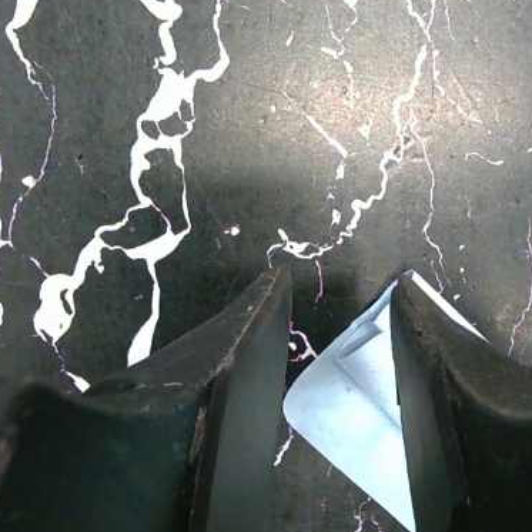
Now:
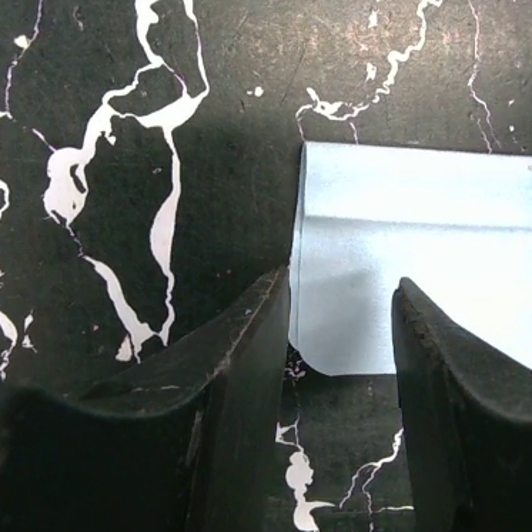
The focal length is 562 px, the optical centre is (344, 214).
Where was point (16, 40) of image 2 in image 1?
[23, 180]
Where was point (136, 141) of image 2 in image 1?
[121, 271]
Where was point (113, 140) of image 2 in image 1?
[101, 269]
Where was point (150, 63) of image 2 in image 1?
[140, 203]
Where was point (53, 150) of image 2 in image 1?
[46, 276]
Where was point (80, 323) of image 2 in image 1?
hidden
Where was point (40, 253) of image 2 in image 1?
[26, 367]
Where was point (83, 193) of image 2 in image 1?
[70, 314]
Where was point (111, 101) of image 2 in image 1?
[103, 235]
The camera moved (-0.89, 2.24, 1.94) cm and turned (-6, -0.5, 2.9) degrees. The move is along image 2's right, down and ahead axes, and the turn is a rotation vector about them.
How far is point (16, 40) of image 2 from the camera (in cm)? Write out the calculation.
In image 1: (23, 180)
Lens distortion: too large to triangulate
Estimated depth ≈ 14.2 cm
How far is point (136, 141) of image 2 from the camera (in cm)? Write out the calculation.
In image 1: (121, 271)
Lens distortion: small
Without the rotation = (121, 271) rotated by (6, 0.5, -2.9) degrees = (130, 223)
Parallax in y = 223 − 141 = 82 px
Pixels from centre = 223 − 214 = 9 px
Depth = (focal length × move down − pixels from centre × move ahead) / parallax = (562 × 2.24 − 9 × 1.94) / 82 = (1258.88 − 17.46) / 82 = 1241.42 / 82 = 15.1 cm
